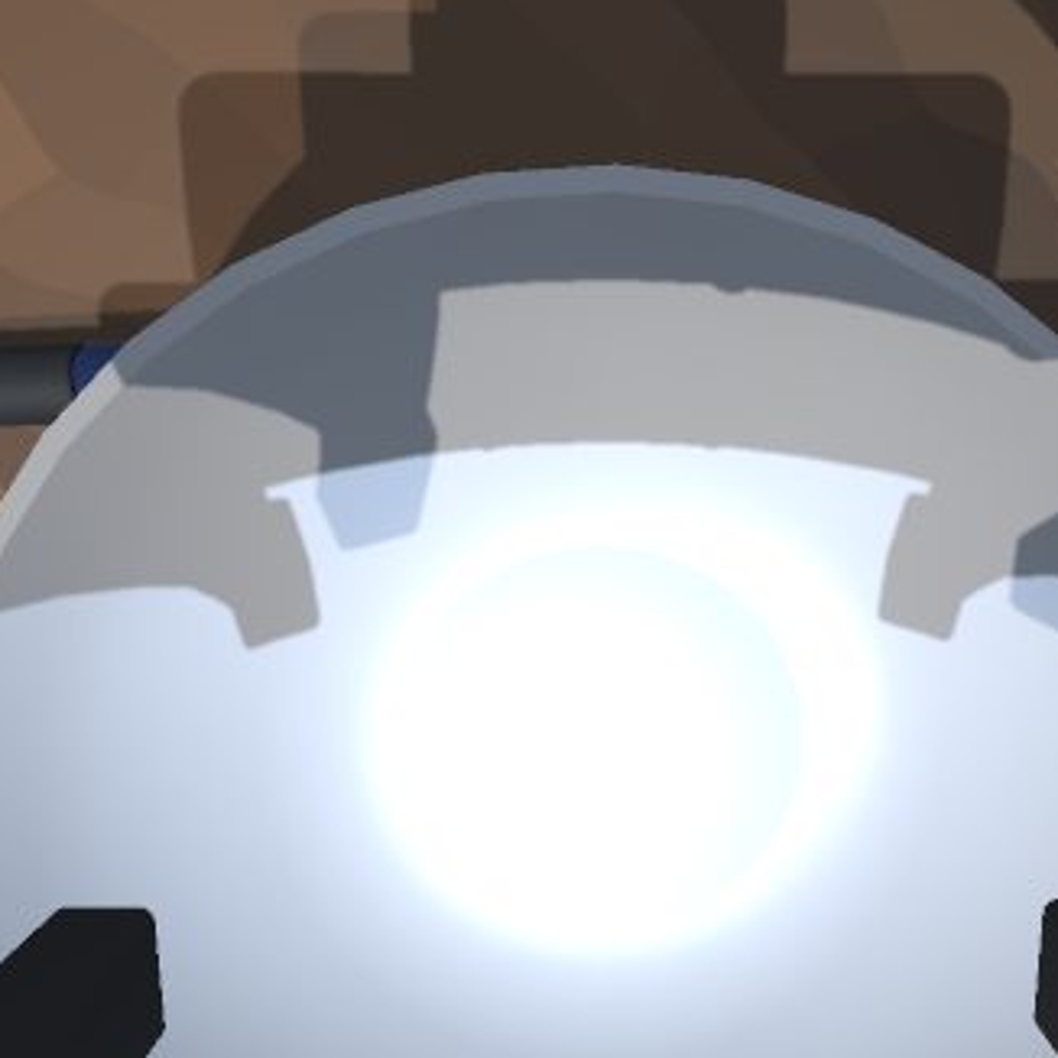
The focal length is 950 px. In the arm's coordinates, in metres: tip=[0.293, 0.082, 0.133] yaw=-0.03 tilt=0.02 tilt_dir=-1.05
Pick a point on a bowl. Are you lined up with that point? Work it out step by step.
Bowl: at (595, 689)
Spot straight below the gripper: (596, 724)
Offset right in the image ≈ 0.000 m
Offset up in the image ≈ 0.006 m
Image right, in the arm's axes = (cos(yaw), sin(yaw)) = (cos(-0.03), sin(-0.03)) = (1.000, -0.030)
Image up, in the arm's axes = (-sin(yaw), cos(yaw)) = (0.030, 1.000)
Move = offset right × image right + offset up × image up = 0.000 × (1.000, -0.030) + 0.006 × (0.030, 1.000) = (0.000, 0.006) m
Goal = tip + move = (0.293, 0.082) + (0.000, 0.006) = (0.293, 0.088) m
Distance to move = √(0.000² + 0.006²) = 0.006 m
Lined up (within 0.02 m)? 0.006 < 0.02, so yes
